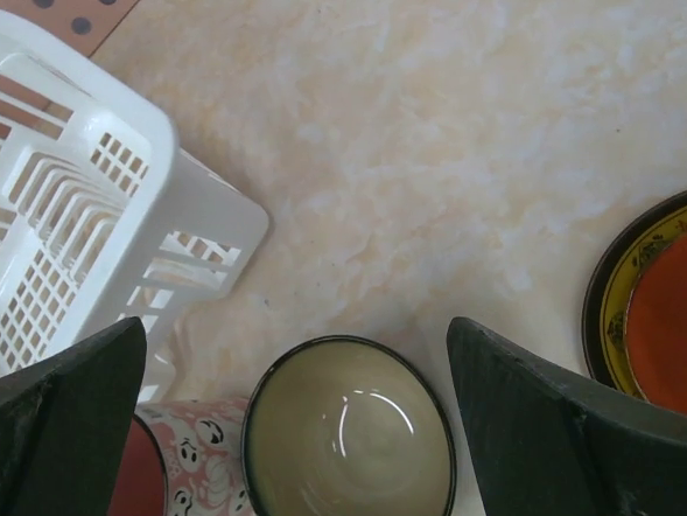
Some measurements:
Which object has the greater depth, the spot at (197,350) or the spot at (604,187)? the spot at (197,350)
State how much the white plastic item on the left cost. Can't tell from the photo.
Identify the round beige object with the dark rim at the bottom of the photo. It is a bowl.
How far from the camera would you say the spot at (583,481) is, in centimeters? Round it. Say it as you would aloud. eight centimetres
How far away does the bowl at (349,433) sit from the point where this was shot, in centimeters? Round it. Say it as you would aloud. thirty-two centimetres
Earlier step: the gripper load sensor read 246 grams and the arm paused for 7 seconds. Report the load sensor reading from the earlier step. 246 grams
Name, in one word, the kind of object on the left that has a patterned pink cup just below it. Rack
